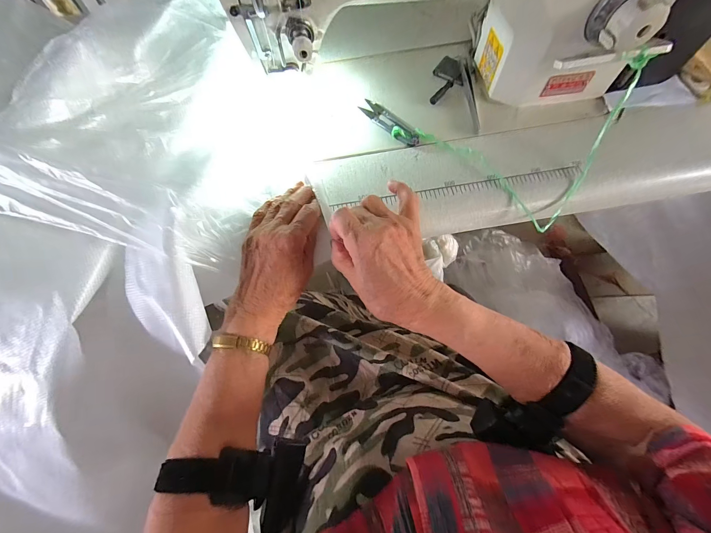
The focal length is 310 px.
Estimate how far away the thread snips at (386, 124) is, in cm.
39.2
